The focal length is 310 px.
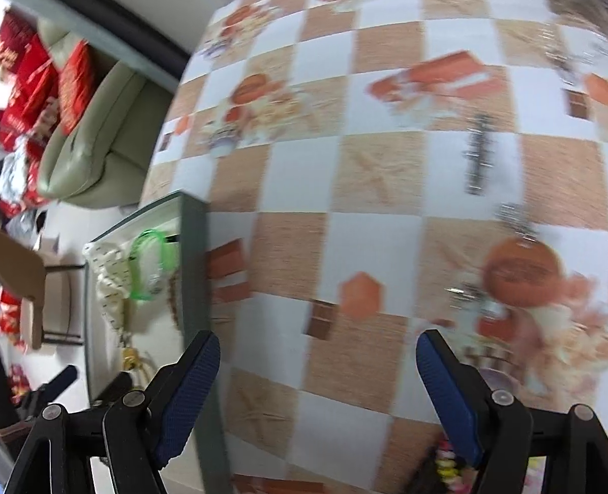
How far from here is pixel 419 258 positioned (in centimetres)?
18.4

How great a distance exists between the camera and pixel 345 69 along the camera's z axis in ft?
0.80

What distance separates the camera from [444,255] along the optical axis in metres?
0.18

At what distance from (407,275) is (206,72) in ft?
1.17

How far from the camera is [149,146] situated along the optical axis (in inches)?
38.72

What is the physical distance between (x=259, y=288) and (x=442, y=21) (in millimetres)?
282

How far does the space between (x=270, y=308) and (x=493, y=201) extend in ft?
0.56

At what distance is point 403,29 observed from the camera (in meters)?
0.22

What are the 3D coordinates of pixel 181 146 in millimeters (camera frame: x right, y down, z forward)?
(-144, -118, 335)

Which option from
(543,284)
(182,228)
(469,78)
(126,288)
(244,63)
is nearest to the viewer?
(543,284)

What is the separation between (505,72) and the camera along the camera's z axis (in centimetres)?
17.2

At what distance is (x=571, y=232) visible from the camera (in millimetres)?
137

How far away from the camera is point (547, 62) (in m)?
0.15

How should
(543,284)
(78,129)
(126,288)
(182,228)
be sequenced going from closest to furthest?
(543,284) → (182,228) → (126,288) → (78,129)

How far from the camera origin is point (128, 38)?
67.5 centimetres

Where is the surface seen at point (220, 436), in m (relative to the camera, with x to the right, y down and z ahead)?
(-0.072, 0.160, 0.225)

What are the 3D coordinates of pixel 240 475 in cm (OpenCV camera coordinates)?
(-5.7, 19.5, 21.3)

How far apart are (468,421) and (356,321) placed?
0.440ft

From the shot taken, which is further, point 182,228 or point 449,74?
point 182,228

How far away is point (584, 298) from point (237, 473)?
291 millimetres

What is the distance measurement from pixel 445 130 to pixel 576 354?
0.558ft

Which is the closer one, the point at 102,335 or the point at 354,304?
the point at 354,304
